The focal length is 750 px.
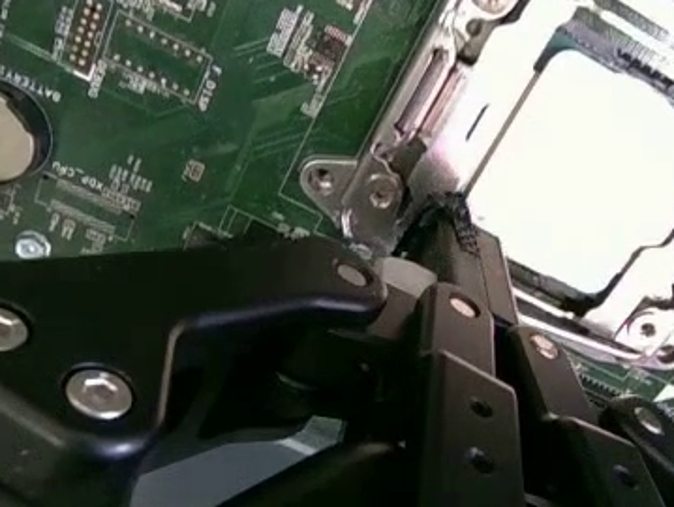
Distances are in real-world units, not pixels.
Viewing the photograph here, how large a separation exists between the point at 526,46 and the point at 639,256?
0.174 feet

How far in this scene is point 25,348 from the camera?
0.077m

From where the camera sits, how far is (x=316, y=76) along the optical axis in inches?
6.17

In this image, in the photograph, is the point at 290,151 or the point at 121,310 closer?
the point at 121,310

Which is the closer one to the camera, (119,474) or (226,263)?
(119,474)

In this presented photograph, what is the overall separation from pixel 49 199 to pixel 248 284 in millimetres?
90

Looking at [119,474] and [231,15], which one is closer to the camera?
[119,474]

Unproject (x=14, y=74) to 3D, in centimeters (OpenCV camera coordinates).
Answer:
(-6.7, -3.7, 16.3)

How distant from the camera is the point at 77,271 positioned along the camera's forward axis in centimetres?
9.1

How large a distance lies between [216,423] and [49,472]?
0.036m

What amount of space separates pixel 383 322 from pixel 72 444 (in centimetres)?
5.7

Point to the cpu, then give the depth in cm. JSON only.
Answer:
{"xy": [599, 171], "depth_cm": 15.1}

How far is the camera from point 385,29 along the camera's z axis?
0.151 metres

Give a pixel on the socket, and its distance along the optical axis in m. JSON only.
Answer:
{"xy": [421, 143], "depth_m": 0.154}

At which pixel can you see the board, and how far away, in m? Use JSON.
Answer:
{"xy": [179, 30], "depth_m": 0.156}

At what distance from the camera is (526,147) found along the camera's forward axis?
5.93 inches

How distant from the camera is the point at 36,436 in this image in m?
0.070

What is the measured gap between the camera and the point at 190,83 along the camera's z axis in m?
0.160

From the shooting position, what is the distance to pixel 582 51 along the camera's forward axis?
0.469 ft

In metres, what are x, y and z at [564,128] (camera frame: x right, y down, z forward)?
(0.046, -0.025, 0.148)
